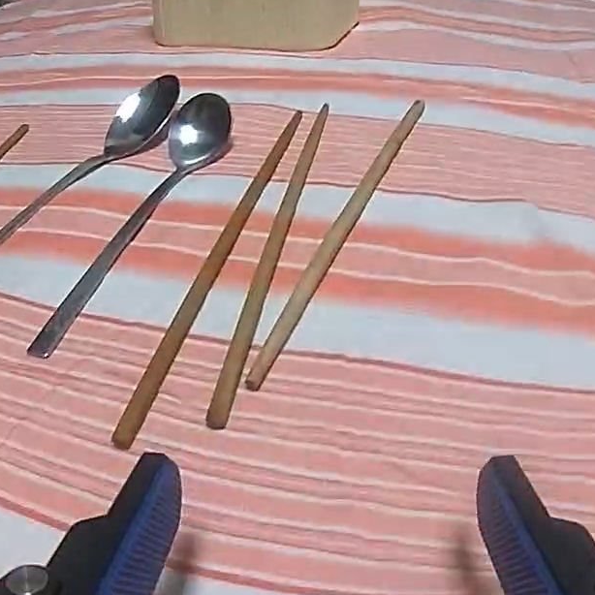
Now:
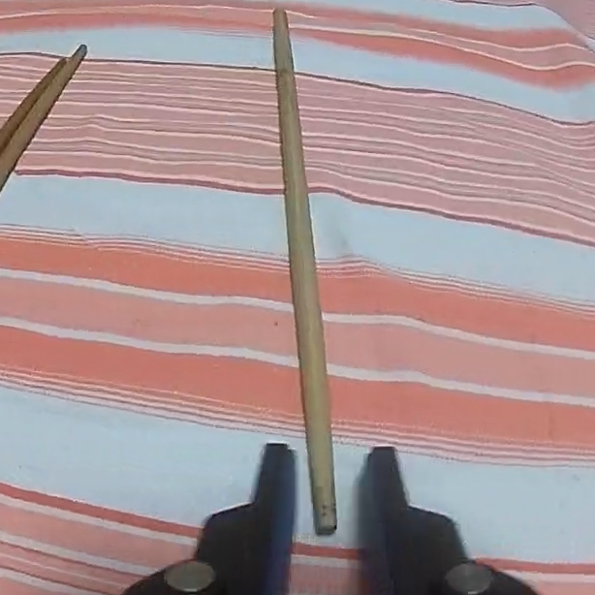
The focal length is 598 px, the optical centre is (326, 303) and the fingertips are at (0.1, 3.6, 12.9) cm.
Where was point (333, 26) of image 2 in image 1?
[495, 99]
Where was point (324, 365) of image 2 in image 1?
[539, 295]
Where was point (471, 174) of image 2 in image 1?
out of view
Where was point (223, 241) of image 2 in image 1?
[453, 227]
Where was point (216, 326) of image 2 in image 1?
[462, 271]
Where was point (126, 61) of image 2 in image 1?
[347, 116]
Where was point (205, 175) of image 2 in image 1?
[432, 190]
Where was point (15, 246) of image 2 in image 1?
[312, 225]
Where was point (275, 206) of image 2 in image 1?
[483, 209]
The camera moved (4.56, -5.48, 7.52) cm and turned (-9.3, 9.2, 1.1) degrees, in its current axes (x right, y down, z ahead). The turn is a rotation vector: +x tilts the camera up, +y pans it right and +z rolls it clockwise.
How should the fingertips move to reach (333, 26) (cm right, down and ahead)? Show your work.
Same point in image 1: (495, 99)
Lens distortion: too large to triangulate
Estimated depth ≈ 27.0 cm
Right of the camera ≈ 0.4 cm
Down from the camera ≈ -13.6 cm
Offset = (right, down, depth) - fingertips = (0.4, -13.6, 27.0) - (0.1, 3.6, 12.9) = (0.3, -17.2, 14.1) cm
Between the fingers? no
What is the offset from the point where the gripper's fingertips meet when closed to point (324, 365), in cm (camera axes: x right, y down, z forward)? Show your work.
Same point in image 1: (539, 295)
Lens distortion: small
Corrected for the turn = (539, 295) rotated by (9.3, -9.2, -1.1) degrees = (437, 196)
Shift in y = 196 - 365 = -169 px
Pixels from centre = 196 - 303 = -107 px
Depth = (focal length · move down - pixels from centre · move ahead) / shift = (598 · (-5.48) - (-107) · 7.52) / (-169) = (-3277.04 - (-804.64)) / (-169) = -2472.4 / (-169) = 14.6 cm
Right of the camera = (x - centre x) · depth / focal length = (324 - 326) · 14.6 / 598 = 0.0 cm
Down from the camera = (y - centre y) · depth / focal length = (365 - 303) · 14.6 / 598 = 1.5 cm
Offset = (right, down, depth) - fingertips = (0.0, 1.5, 14.6) - (0.1, 3.6, 12.9) = (-0.1, -2.1, 1.7) cm
Between the fingers? no
